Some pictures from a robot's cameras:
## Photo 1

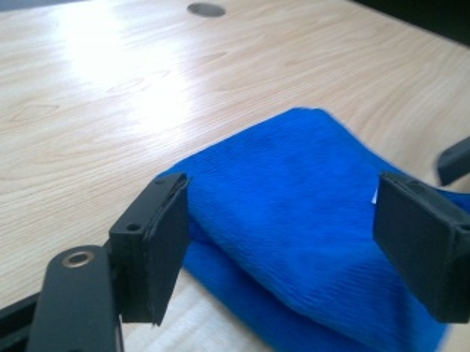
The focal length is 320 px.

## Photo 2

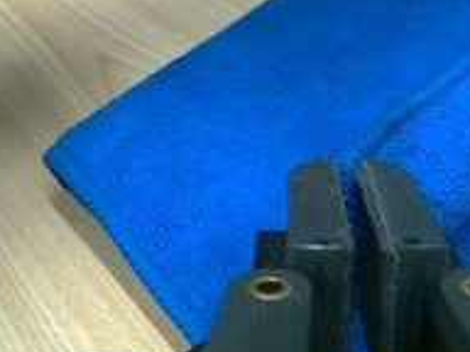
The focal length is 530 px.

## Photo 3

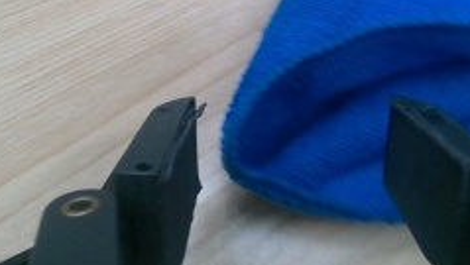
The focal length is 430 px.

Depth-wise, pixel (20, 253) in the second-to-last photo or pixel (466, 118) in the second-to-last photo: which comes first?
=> pixel (466, 118) in the second-to-last photo
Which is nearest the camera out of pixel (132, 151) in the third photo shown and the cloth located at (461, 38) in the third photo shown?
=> pixel (132, 151) in the third photo shown
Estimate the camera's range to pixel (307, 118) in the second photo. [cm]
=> 17.3
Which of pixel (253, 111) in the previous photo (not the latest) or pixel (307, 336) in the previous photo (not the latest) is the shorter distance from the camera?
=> pixel (307, 336) in the previous photo (not the latest)
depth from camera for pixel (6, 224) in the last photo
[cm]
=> 13.4
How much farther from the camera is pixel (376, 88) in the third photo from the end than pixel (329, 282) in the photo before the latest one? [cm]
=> 24.2
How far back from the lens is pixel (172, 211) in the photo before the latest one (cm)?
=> 16.2
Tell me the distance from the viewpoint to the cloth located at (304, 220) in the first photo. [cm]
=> 18.0
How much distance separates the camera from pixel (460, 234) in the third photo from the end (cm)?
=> 6.7
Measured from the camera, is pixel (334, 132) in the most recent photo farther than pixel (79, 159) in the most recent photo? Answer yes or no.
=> No.
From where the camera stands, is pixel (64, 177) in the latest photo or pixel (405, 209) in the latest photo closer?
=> pixel (405, 209) in the latest photo
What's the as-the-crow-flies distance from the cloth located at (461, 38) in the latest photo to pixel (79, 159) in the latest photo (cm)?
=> 13.1
